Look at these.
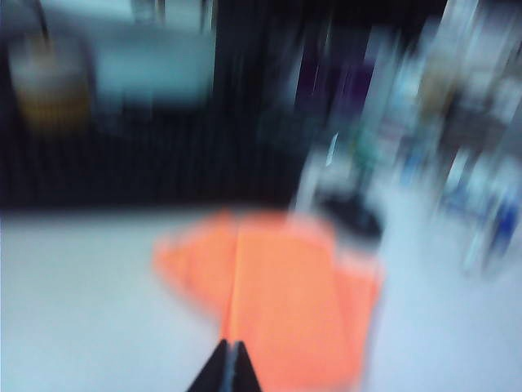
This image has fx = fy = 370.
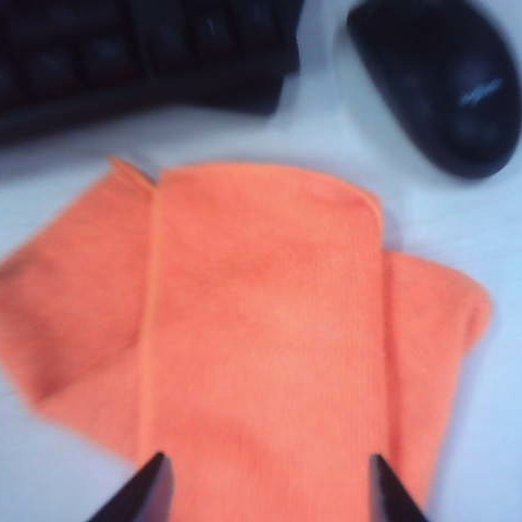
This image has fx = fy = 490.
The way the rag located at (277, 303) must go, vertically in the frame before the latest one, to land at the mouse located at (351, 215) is up.
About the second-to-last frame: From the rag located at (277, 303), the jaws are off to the left as seen in the photo.
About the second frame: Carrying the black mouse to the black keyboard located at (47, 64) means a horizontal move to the left in the frame.
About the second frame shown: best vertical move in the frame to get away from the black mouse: down
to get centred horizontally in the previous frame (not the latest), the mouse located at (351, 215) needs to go left.
